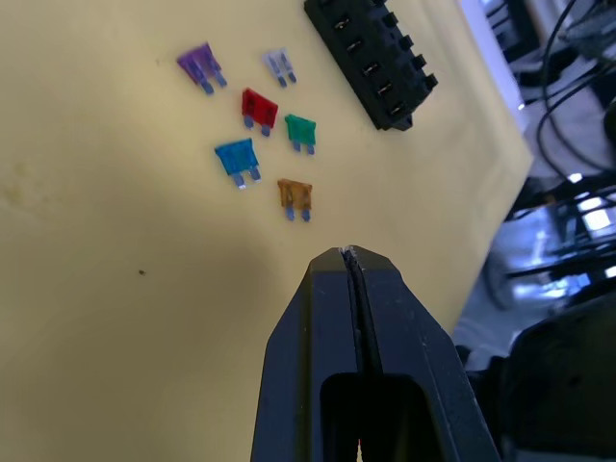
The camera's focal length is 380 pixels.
Q: Compare the depth of the spot at pixel (227, 256) and the spot at pixel (346, 301); which is closer to the camera?
A: spot at pixel (346, 301)
Q: I'd like to know the distance between the purple fuse at (199, 65) and the spot at pixel (419, 333). Use cm.
A: 15.2
Q: How far off is the spot at pixel (181, 82) from whoever took this picture? Use cm.
A: 16.0
Q: Figure out whether the spot at pixel (419, 333) or the purple fuse at (199, 65) is nearer the camera.
A: spot at pixel (419, 333)
Q: Estimate depth: the spot at pixel (403, 78). Use cm.
A: 24.2
